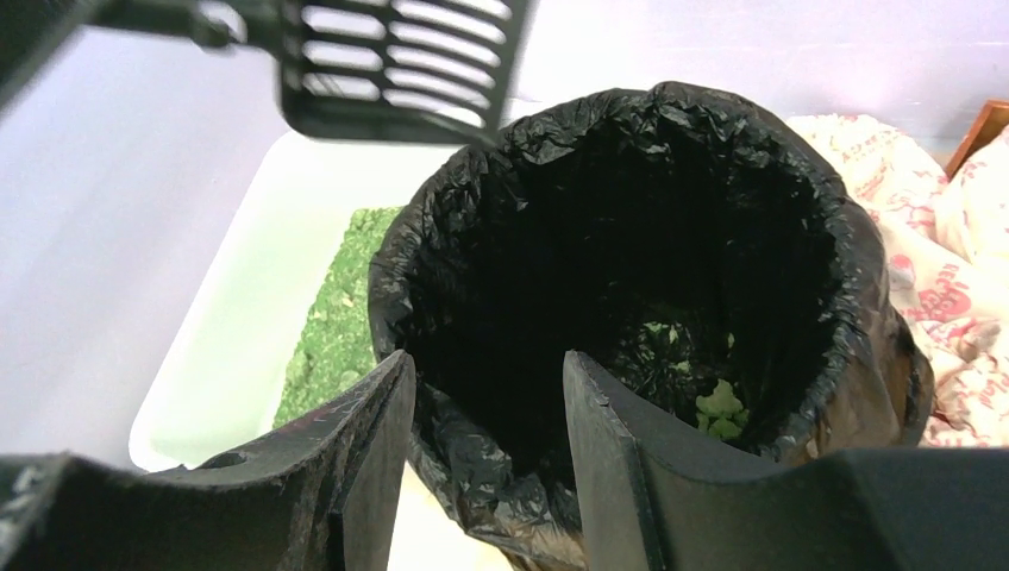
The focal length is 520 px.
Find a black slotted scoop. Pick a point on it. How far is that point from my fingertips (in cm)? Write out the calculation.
Where the fingertips would meet: pixel (491, 360), depth: about 14.9 cm
Black slotted scoop: pixel (394, 64), depth: about 25.8 cm
Forward = object depth - fingertip depth = 25.8 - 14.9 = 10.9 cm
Right of the fingertips: about -5.2 cm
Down from the fingertips: about -13.4 cm
Distance = sqrt(forward^2 + right^2 + down^2) = sqrt(10.9^2 + (-5.2)^2 + (-13.4)^2) = 18.0 cm
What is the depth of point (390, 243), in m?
0.314
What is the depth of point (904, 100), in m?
0.488
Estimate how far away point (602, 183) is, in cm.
35.0
